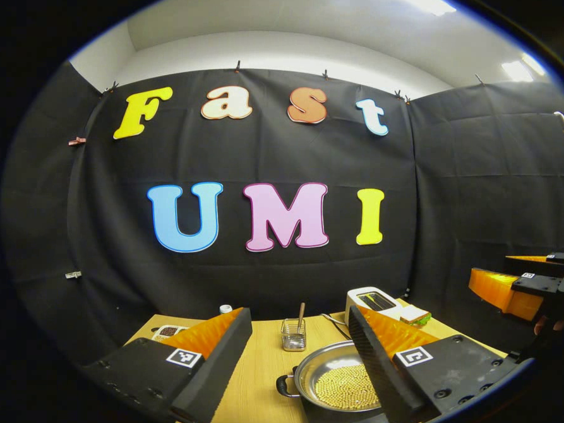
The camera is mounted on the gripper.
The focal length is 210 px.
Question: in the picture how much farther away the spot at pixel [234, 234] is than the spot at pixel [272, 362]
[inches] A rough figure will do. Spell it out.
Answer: fifteen inches

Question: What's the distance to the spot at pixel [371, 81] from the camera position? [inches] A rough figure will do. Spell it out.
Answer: forty inches

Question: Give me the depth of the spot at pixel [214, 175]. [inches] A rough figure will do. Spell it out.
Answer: thirty-two inches

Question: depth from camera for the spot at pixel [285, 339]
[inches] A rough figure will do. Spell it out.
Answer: twenty-one inches

